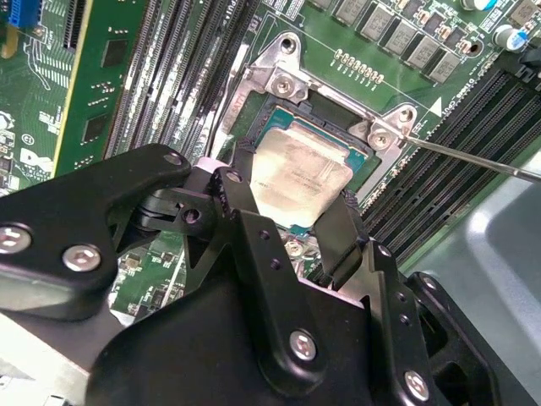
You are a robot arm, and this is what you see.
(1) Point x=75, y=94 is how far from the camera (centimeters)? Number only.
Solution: 10.3
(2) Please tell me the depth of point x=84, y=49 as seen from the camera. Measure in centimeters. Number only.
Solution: 9.5
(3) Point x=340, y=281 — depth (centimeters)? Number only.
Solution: 12.2
